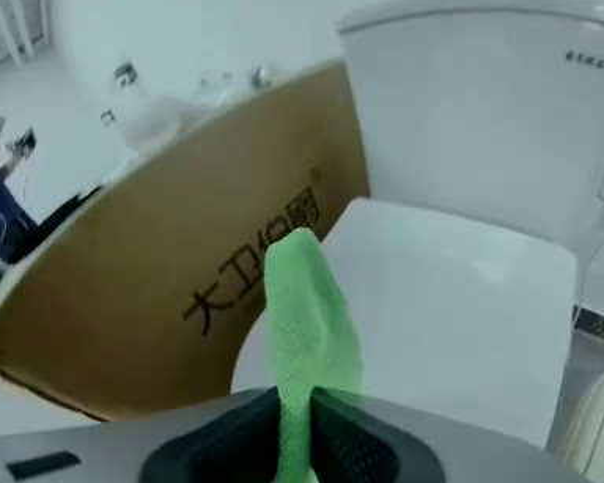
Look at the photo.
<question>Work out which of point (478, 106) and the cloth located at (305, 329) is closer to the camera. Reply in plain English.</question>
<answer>Closer: the cloth located at (305, 329)</answer>
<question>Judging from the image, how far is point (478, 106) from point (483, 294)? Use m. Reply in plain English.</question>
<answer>Approximately 0.229 m.</answer>
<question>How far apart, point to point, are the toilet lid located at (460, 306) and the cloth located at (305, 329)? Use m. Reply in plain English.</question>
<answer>Estimated: 0.221 m.</answer>
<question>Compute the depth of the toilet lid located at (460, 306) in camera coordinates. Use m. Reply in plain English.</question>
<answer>Somewhere near 0.232 m.</answer>
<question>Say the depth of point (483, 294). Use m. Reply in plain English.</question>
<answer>Its depth is about 0.227 m.</answer>
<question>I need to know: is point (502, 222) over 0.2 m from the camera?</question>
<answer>yep</answer>
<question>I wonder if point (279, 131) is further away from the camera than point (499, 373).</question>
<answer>yep</answer>
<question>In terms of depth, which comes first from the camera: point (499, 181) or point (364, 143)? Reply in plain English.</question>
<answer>point (499, 181)</answer>
